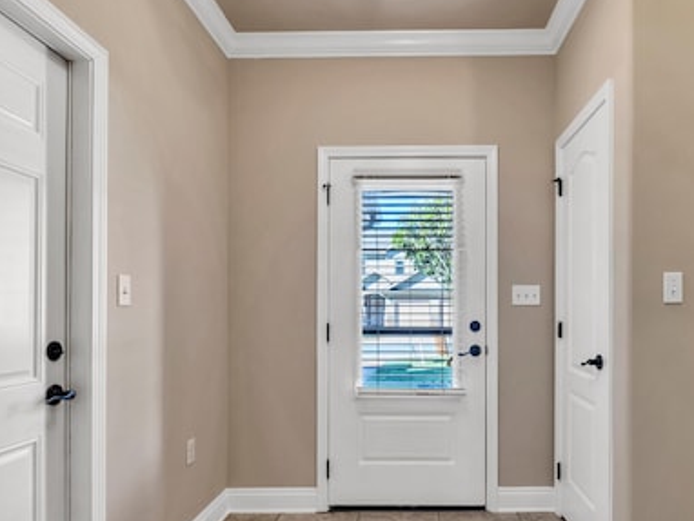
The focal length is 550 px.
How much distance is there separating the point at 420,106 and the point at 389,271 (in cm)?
95

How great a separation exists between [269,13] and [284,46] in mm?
230

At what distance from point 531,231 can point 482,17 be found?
115 cm

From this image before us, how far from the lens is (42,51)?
192cm

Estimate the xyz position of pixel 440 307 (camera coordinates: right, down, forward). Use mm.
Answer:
(531, 268, 2991)

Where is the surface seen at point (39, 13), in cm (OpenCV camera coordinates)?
(-86, -69, 178)

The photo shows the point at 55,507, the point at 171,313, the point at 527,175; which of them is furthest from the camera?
the point at 527,175

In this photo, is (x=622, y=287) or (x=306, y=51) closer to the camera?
(x=622, y=287)

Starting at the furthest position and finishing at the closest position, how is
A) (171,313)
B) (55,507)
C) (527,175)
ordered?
(527,175) > (171,313) > (55,507)

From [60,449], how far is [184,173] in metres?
1.33

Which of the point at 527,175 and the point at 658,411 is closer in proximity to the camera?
the point at 658,411

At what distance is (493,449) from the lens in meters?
2.90

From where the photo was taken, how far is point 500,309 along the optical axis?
2960 millimetres

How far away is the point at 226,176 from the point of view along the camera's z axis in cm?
325

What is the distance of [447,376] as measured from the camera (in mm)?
2977

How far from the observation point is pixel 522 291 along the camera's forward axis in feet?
9.67

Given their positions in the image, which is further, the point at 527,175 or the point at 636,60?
the point at 527,175

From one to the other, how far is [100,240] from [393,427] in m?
1.79

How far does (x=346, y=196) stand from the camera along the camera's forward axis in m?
3.15

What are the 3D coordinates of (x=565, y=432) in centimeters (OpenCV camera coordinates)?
(116, 92, 270)

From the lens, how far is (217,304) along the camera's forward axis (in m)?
3.05

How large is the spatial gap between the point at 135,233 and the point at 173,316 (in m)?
0.47

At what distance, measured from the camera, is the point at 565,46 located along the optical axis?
285 cm
